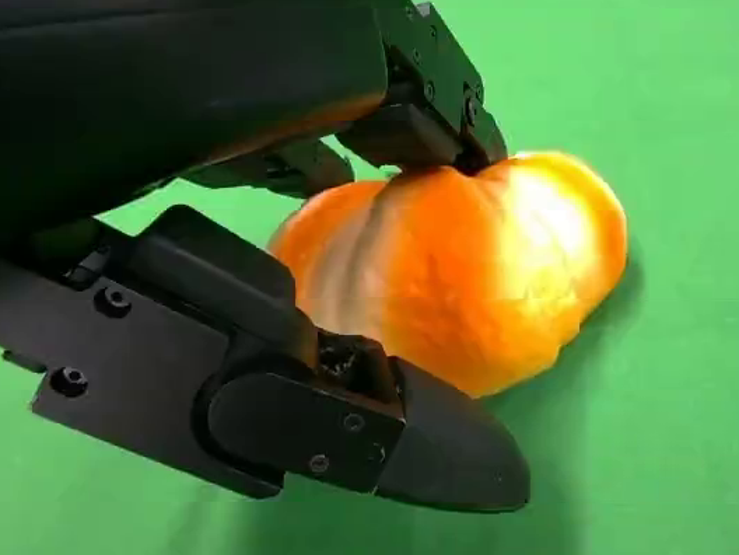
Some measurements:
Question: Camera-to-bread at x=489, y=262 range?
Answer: 126 millimetres

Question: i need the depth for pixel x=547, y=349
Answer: 131 millimetres

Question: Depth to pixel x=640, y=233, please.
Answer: 170 millimetres

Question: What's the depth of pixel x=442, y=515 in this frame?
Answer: 132 millimetres

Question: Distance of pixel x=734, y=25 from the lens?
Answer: 238 millimetres

